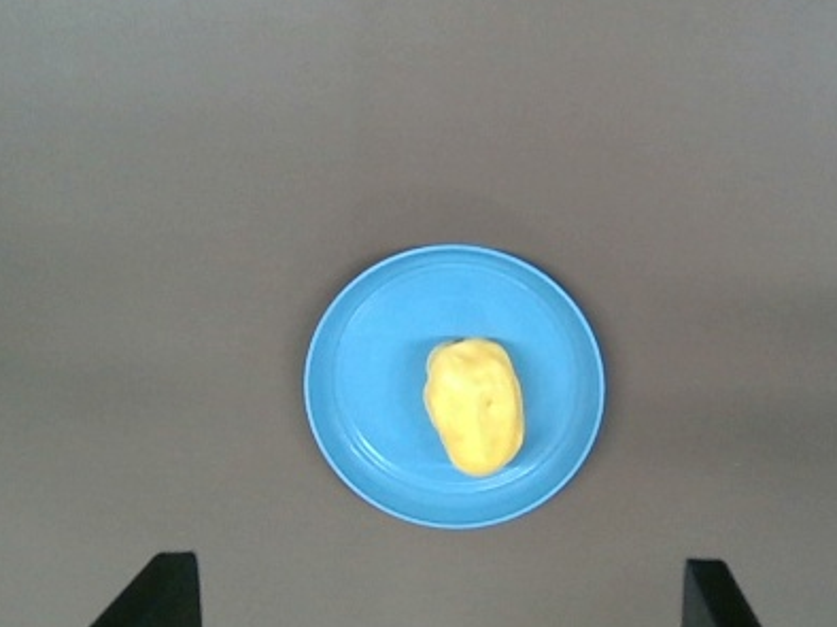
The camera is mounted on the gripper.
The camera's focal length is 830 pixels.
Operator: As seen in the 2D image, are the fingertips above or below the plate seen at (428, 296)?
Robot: The fingertips appear below the plate seen at (428, 296) in the 2D image.
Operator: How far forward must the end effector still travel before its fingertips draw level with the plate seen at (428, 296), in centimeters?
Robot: 38.4 cm from the fingertips.
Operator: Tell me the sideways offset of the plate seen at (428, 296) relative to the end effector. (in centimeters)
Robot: 3.5 cm left, approximately.
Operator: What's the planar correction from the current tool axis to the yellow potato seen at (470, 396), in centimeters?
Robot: Shift 0.6 cm left and 5.4 cm down.
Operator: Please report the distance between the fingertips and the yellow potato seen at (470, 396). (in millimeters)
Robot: 346 mm.
